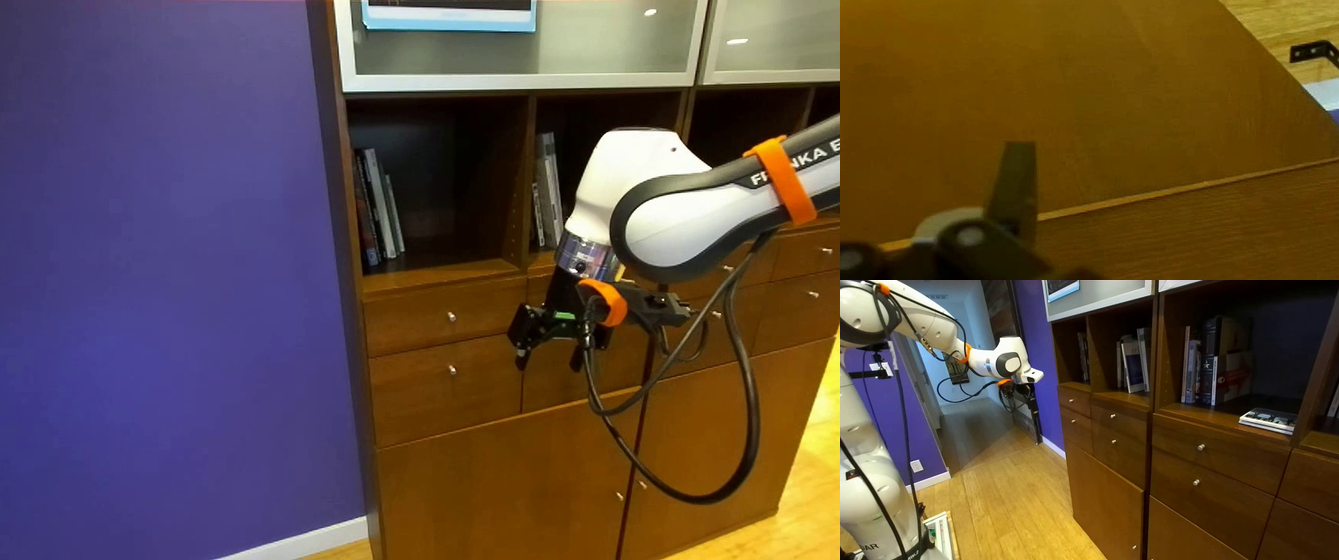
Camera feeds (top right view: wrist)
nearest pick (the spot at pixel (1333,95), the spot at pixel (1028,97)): the spot at pixel (1028,97)
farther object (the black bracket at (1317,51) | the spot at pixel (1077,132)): the black bracket at (1317,51)
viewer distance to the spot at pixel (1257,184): 549 millimetres
